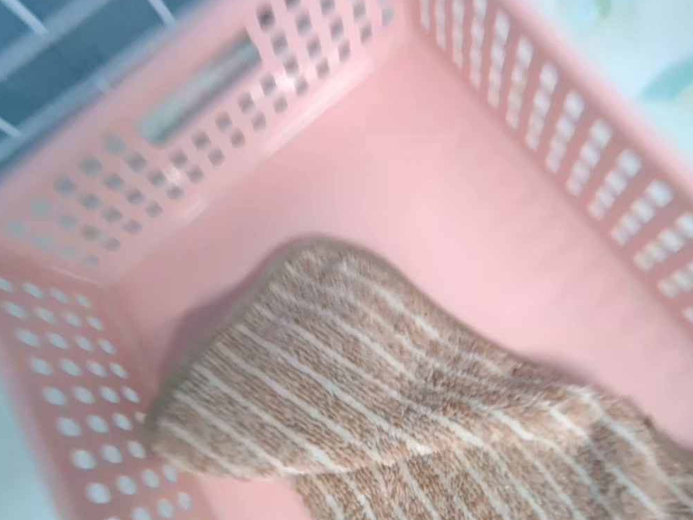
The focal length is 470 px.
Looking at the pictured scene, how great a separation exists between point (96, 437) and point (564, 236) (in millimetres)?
223

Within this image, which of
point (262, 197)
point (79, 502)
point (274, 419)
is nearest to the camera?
point (79, 502)

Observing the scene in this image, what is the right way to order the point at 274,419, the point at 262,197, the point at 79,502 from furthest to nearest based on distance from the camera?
the point at 262,197, the point at 274,419, the point at 79,502

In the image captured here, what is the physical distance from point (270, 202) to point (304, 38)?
79 millimetres

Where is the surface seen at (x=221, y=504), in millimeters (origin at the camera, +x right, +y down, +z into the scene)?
(-59, 110, 227)

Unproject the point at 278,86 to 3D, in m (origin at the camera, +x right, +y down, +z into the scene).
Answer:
(-0.034, -0.081, 0.241)

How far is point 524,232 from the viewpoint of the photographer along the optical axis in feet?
0.72

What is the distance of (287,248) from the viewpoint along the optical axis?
9.77 inches

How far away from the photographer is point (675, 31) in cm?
22.6

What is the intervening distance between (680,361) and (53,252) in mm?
295

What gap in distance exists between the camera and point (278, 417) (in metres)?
0.23

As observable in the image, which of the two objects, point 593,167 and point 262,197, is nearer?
point 593,167

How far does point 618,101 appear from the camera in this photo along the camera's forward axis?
0.496 feet

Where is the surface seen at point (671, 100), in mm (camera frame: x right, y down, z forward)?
(159, -72, 219)

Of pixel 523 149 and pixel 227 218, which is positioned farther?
pixel 227 218

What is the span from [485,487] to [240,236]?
0.549ft

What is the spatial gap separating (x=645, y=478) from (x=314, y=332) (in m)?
0.16

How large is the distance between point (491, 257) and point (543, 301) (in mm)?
30

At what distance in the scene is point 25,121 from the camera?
0.936 feet

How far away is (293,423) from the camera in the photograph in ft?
0.73

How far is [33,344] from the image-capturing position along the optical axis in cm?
20.6

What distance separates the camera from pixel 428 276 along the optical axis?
22.6 cm

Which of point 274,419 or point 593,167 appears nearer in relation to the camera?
point 593,167
